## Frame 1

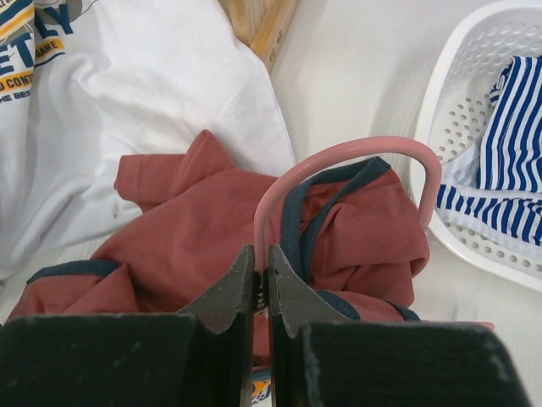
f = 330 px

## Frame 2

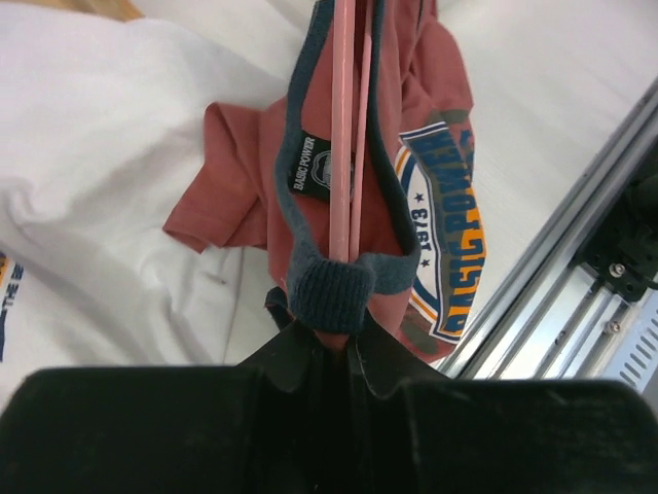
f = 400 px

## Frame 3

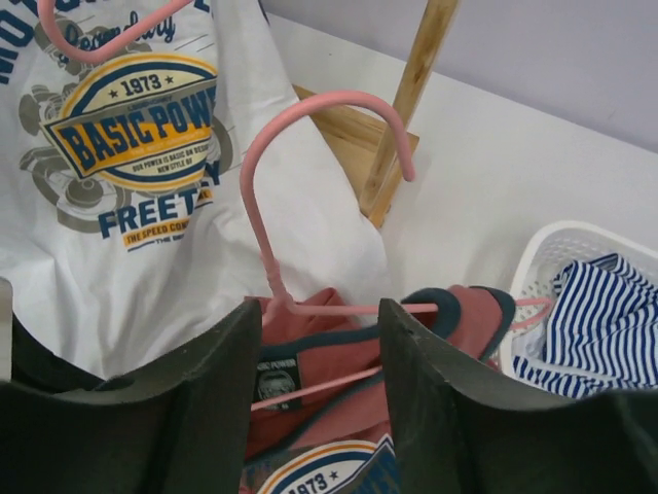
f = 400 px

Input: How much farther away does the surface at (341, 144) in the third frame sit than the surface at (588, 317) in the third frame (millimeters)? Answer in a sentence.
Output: With the surface at (588, 317) in the third frame set to zero depth, the surface at (341, 144) in the third frame sits at 98 millimeters.
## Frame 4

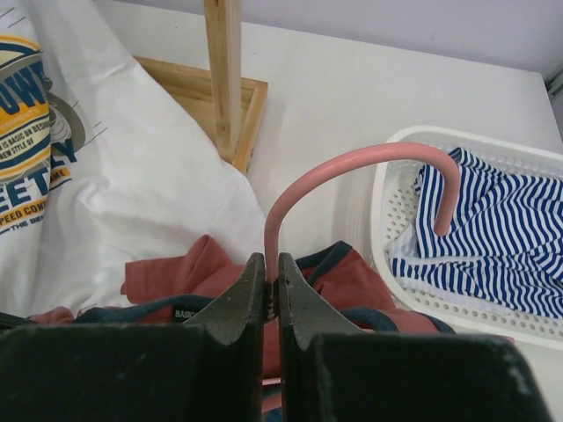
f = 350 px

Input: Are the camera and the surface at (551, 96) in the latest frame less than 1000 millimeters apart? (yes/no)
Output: Yes
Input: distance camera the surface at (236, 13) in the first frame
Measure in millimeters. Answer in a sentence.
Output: The distance between the lens and the surface at (236, 13) in the first frame is 290 millimeters.
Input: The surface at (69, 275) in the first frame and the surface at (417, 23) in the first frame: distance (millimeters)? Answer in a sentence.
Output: The surface at (417, 23) in the first frame lies at a distance from the surface at (69, 275) in the first frame of about 437 millimeters.
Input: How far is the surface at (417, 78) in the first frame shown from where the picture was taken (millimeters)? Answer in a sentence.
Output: The range from the camera to the surface at (417, 78) in the first frame shown is 364 millimeters.
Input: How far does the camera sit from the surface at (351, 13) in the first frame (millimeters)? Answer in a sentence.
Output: The camera's distance to the surface at (351, 13) in the first frame comes out to 389 millimeters.
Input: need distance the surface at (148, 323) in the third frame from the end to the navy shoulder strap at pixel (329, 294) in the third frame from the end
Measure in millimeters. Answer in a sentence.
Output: Between the surface at (148, 323) in the third frame from the end and the navy shoulder strap at pixel (329, 294) in the third frame from the end, the distance is 242 millimeters.
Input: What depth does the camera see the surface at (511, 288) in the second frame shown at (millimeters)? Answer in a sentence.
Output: The distance between the lens and the surface at (511, 288) in the second frame shown is 365 millimeters.
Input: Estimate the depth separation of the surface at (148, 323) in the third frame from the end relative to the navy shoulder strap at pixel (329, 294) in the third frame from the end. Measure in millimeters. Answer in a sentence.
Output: Seen from the camera, the surface at (148, 323) in the third frame from the end lies further off than the navy shoulder strap at pixel (329, 294) in the third frame from the end by about 196 millimeters.
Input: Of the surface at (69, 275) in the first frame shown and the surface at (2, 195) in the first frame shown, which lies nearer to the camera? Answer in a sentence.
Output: From the camera's viewpoint, the closer of the surface at (69, 275) in the first frame shown and the surface at (2, 195) in the first frame shown is the surface at (69, 275) in the first frame shown.
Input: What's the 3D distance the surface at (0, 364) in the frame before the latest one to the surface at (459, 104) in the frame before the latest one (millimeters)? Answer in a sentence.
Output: The vector from the surface at (0, 364) in the frame before the latest one to the surface at (459, 104) in the frame before the latest one has a length of 642 millimeters.
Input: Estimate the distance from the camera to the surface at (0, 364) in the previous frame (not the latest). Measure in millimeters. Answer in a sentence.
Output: The estimated depth of the surface at (0, 364) in the previous frame (not the latest) from the camera is 151 millimeters.
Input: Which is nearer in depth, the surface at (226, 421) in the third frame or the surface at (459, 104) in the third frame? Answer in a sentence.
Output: Of the surface at (226, 421) in the third frame and the surface at (459, 104) in the third frame, the lower depth value goes to the surface at (226, 421) in the third frame.
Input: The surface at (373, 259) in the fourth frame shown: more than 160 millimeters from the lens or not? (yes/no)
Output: Yes
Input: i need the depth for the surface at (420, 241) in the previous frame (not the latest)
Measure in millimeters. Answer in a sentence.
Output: The surface at (420, 241) in the previous frame (not the latest) is at a depth of 521 millimeters.
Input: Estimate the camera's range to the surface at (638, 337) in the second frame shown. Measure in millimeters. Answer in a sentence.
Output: The surface at (638, 337) in the second frame shown has a depth from the camera of 368 millimeters.
